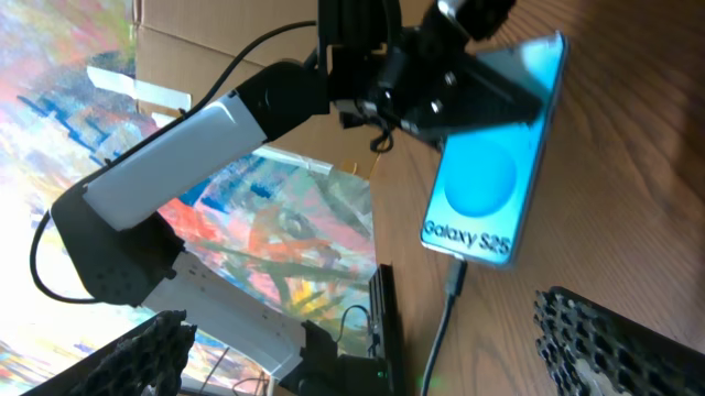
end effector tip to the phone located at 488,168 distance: 0.163 meters
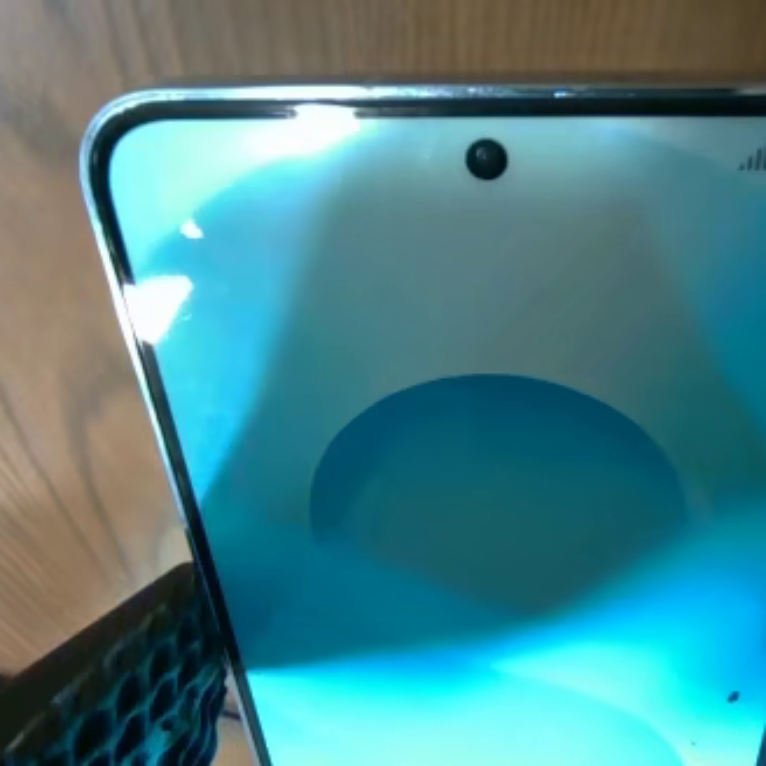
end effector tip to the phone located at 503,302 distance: 0.046 meters
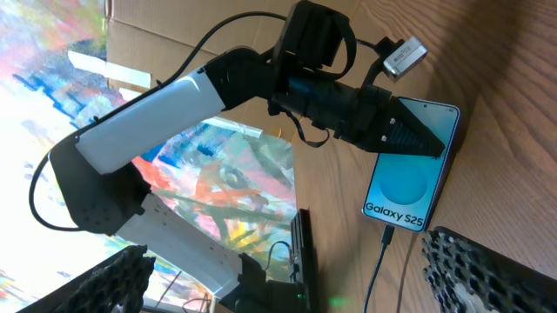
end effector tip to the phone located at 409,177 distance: 0.267 meters
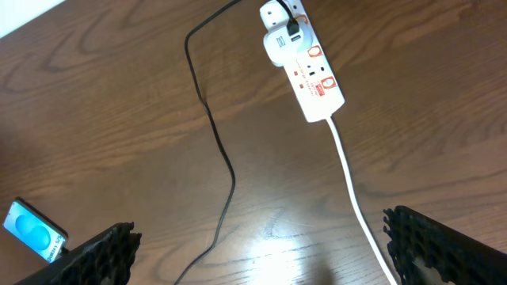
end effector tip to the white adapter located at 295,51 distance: 0.330 meters
